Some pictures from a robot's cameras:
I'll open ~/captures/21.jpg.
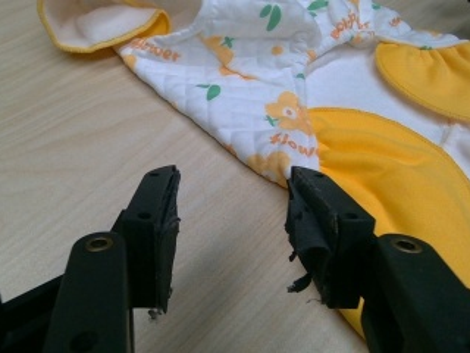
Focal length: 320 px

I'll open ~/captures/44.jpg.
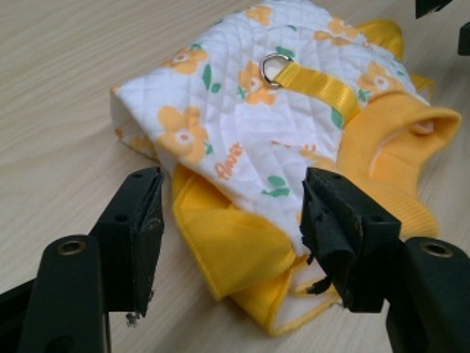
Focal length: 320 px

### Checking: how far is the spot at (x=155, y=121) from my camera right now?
Estimated at 5.7in.

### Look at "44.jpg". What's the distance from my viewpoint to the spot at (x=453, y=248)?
Around 2.8in.

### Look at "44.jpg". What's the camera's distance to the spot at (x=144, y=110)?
Roughly 5.7in from the viewpoint.

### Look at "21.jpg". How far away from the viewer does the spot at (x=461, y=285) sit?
It's about 2.4in away.

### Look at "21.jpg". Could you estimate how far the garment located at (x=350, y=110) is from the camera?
Roughly 7.3in.

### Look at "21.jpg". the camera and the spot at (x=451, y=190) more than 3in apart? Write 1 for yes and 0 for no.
1

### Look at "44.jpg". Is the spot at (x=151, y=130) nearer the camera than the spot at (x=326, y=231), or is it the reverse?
The nearer one is the spot at (x=326, y=231).

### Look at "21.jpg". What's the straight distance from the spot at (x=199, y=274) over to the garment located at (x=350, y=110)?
It comes to 4.9in.

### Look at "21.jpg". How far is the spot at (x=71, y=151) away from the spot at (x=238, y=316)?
~4.2in

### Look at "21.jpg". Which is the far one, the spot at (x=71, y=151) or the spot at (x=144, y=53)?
The more distant is the spot at (x=144, y=53).

